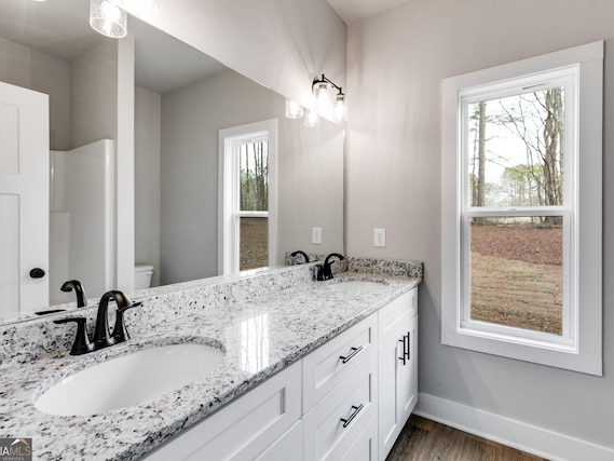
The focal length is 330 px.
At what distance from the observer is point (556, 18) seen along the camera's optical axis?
65.0 inches

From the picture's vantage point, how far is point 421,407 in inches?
80.9

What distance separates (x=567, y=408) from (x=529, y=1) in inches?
83.3

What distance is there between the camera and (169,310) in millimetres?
1174

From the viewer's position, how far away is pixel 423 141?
6.66ft

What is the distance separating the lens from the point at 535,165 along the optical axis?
1.80 metres

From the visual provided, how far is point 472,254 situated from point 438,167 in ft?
1.84

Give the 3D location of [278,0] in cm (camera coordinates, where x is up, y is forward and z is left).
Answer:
(123, 175, 15)

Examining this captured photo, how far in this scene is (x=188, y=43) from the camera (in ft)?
4.24

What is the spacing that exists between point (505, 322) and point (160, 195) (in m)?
1.93

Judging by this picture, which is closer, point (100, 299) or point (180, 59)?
point (100, 299)

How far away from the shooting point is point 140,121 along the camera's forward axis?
1.13 metres

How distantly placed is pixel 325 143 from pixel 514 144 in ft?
3.67

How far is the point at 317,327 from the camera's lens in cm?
110

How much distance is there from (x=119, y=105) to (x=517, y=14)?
2015 millimetres

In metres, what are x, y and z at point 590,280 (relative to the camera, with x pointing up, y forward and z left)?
(-0.24, 1.56, -1.37)

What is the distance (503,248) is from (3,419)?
2130mm

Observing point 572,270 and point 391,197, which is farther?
point 391,197

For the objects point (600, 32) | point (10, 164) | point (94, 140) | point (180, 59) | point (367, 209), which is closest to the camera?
point (10, 164)

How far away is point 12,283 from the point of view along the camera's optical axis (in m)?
0.85

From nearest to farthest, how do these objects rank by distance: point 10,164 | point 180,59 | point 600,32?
point 10,164
point 180,59
point 600,32

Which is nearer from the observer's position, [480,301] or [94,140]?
[94,140]

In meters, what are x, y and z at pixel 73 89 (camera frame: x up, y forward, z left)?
(0.40, 0.92, 0.66)
